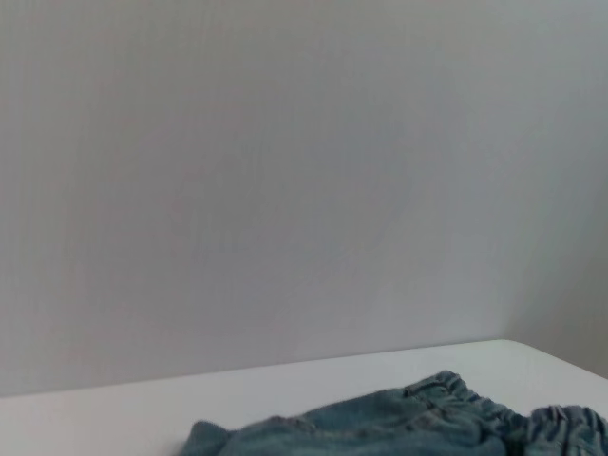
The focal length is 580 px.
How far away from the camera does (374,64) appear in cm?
48.1

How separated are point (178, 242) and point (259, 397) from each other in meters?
0.14

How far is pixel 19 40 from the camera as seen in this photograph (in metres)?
0.34

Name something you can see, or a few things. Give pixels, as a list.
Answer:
- shorts (419, 430)

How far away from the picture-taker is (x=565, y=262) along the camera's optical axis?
737 millimetres

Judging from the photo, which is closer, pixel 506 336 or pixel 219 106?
pixel 219 106

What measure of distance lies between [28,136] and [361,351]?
370mm

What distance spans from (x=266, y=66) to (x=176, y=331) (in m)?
0.22

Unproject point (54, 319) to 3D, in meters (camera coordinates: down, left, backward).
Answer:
(0.062, 0.168, -0.404)

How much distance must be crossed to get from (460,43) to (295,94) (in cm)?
17.7

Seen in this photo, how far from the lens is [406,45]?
491mm

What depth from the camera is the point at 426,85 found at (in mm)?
519

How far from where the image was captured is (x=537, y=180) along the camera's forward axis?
25.63 inches

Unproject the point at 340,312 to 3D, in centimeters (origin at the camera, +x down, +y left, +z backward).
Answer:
(7.8, -4.1, -55.3)

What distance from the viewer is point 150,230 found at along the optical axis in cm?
42.0

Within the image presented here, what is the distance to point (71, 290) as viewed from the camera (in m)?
0.40

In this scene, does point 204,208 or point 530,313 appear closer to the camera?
point 204,208
